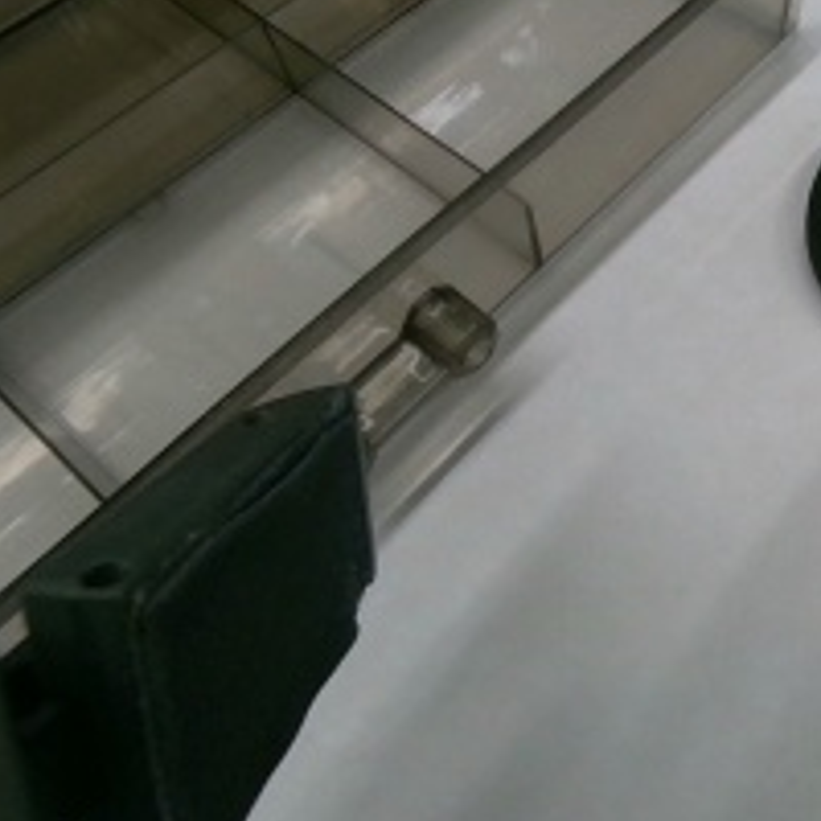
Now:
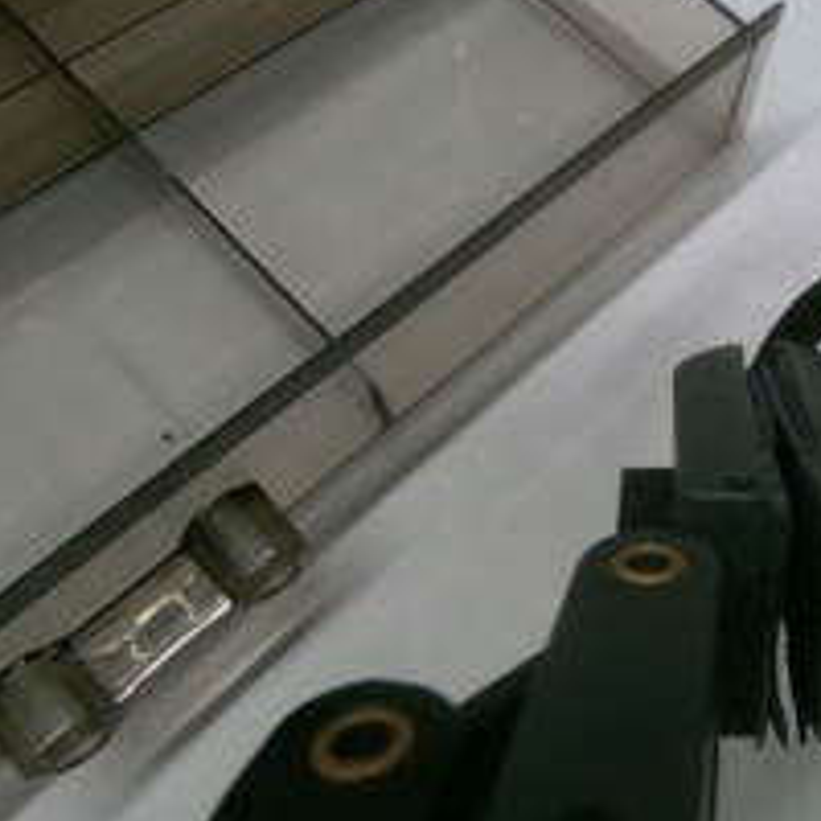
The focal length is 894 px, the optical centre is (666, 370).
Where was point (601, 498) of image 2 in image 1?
[718, 305]
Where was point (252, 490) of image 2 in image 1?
[448, 290]
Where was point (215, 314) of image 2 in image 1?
[391, 204]
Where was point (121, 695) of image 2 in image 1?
[379, 449]
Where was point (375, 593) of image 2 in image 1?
[546, 388]
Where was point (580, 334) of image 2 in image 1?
[684, 188]
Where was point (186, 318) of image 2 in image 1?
[369, 209]
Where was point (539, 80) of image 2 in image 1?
[622, 9]
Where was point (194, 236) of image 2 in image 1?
[366, 151]
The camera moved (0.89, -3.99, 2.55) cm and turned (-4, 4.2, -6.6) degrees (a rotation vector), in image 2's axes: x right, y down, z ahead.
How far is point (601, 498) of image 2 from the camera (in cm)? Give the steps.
In image 1: (718, 305)
Lens distortion: small
With the camera's turn undone = (718, 305) rotated by (4, -4.2, 6.6) degrees = (663, 245)
Parallax in y = 245 - 498 = -253 px
Pixels from centre = 245 - 370 = -125 px
Depth = (focal length * move down - pixels from centre * move ahead) / parallax = (894 * (-3.99) - (-125) * 2.55) / (-253) = (-3567.06 - (-318.75)) / (-253) = -3248.31 / (-253) = 12.8 cm
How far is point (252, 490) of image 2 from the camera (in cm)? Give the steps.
In image 1: (448, 290)
Lens distortion: small
With the camera's turn undone = (448, 290) rotated by (4, -4.2, 6.6) degrees = (389, 195)
Parallax in y = 195 - 490 = -295 px
Pixels from centre = 195 - 370 = -175 px
Depth = (focal length * move down - pixels from centre * move ahead) / parallax = (894 * (-3.99) - (-175) * 2.55) / (-295) = (-3567.06 - (-446.25)) / (-295) = -3120.81 / (-295) = 10.6 cm
